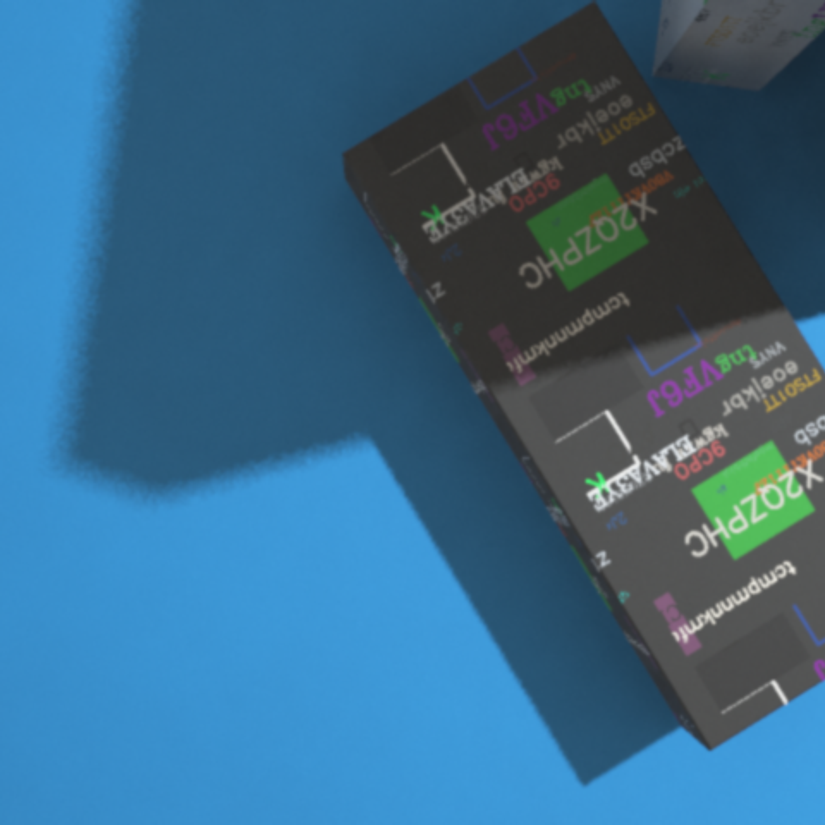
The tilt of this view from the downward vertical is 3°.
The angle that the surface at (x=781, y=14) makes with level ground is 90°.
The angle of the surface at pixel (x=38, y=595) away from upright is 90°.
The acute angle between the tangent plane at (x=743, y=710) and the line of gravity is 90°.
